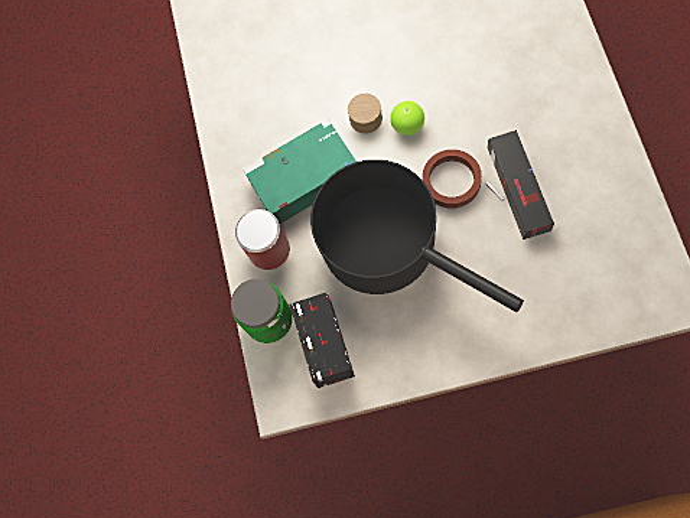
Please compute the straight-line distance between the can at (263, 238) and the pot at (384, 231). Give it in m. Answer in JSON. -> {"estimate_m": 0.22}
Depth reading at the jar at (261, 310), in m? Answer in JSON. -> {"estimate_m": 1.32}
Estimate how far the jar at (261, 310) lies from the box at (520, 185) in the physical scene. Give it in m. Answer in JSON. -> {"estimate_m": 0.48}
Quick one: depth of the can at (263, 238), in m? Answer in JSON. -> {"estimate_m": 1.37}
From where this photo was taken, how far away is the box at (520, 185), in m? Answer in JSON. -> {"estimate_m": 1.43}
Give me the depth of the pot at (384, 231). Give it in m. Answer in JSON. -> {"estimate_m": 1.46}
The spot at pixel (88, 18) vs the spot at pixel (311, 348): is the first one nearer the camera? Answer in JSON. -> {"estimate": false}
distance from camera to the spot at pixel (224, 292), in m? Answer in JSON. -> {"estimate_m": 2.20}
